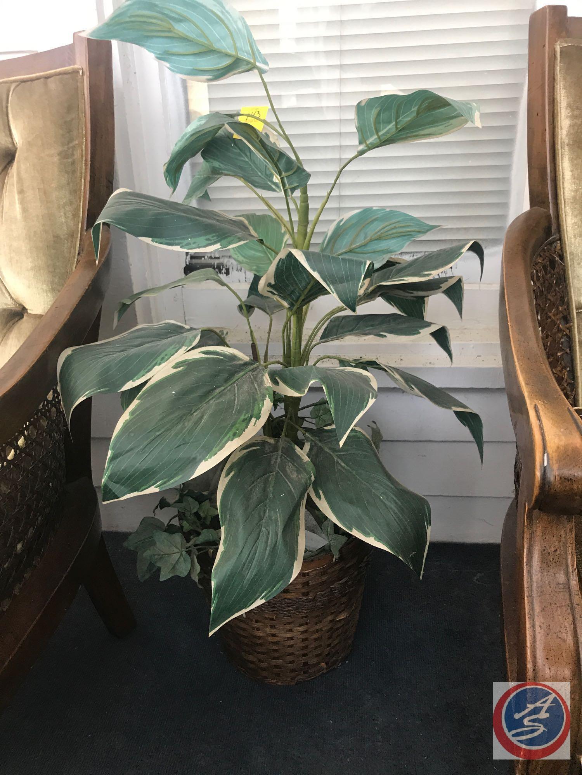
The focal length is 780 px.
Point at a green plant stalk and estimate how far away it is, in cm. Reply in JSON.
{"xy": [326, 201], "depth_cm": 121.8}
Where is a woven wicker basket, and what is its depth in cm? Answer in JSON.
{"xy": [302, 620], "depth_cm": 125.3}
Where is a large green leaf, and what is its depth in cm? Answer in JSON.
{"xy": [258, 526], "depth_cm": 99.2}
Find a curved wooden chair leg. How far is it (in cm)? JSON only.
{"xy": [108, 593], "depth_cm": 142.6}
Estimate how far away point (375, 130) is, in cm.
106.7
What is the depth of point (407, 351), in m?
1.608
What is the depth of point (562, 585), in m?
0.876
